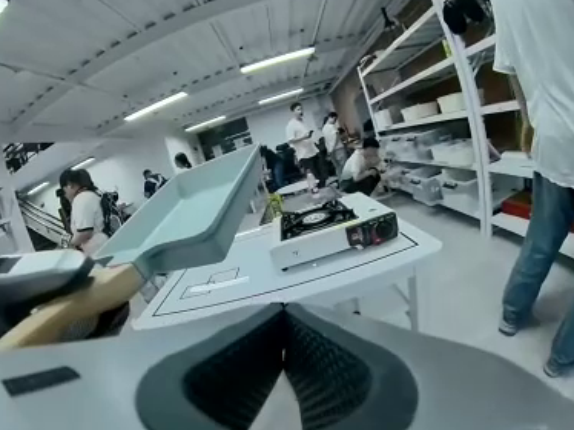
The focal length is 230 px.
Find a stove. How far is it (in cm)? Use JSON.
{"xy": [355, 221], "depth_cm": 57.1}
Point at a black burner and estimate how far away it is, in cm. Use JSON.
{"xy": [296, 224], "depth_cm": 63.9}
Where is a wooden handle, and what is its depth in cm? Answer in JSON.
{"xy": [112, 287], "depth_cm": 13.0}
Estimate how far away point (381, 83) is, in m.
3.364
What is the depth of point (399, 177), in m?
2.893
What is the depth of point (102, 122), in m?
3.999
